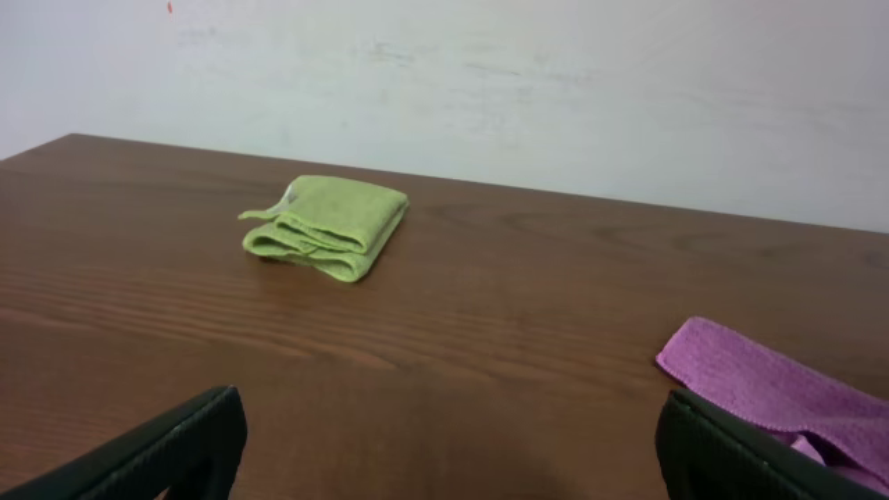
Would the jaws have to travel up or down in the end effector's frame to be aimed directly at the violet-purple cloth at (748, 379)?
Go down.

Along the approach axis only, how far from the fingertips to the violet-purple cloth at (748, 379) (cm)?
Around 19.9 centimeters forward.

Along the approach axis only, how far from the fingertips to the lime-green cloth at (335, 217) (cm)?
Around 32.2 centimeters forward.

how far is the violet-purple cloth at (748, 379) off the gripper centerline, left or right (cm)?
From here, 23.3 centimeters to the right.

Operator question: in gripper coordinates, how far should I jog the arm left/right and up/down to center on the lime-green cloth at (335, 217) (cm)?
Shift 10.6 centimeters to the left and 8.5 centimeters down.

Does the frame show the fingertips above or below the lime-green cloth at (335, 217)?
In the frame, the fingertips are below the lime-green cloth at (335, 217).

